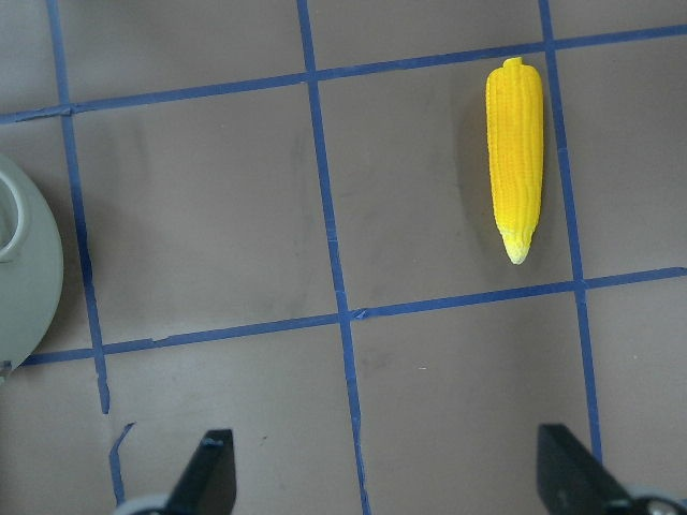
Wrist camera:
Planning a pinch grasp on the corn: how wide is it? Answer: Measured across, the corn comes to 5 centimeters.
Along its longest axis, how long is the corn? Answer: Based on the photo, the length of the corn is estimated at 19 centimeters.
